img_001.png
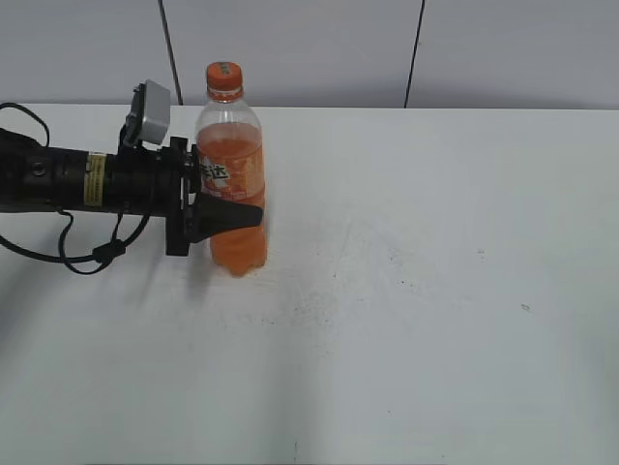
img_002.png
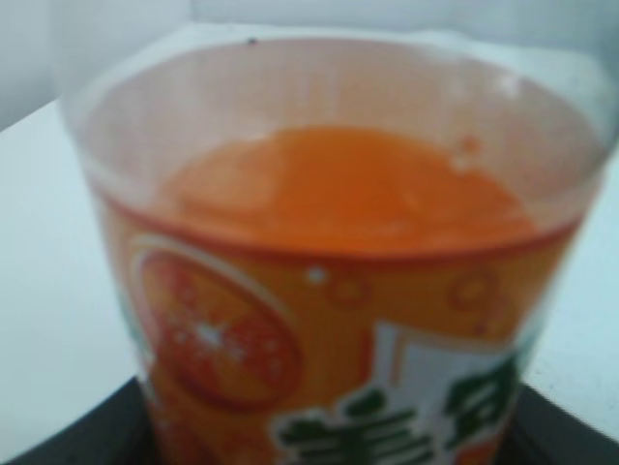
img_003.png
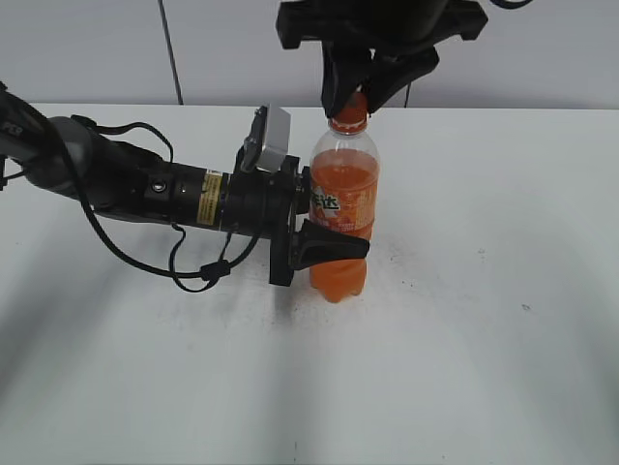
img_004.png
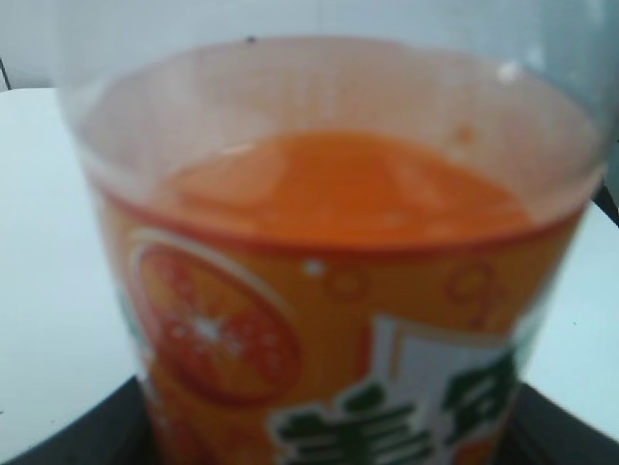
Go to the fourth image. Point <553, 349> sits 21.5 centimetres from the camera.
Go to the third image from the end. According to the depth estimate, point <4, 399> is 19.2 centimetres from the camera.
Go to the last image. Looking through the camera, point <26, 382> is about 20.2 centimetres away.
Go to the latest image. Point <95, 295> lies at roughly 24.7 centimetres from the camera.
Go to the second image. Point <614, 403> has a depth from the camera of 19.3 centimetres.
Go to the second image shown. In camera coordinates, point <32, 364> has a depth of 20.6 centimetres.
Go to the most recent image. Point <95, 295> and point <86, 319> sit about 1.8 centimetres from each other.
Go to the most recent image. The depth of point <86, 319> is 23.2 centimetres.
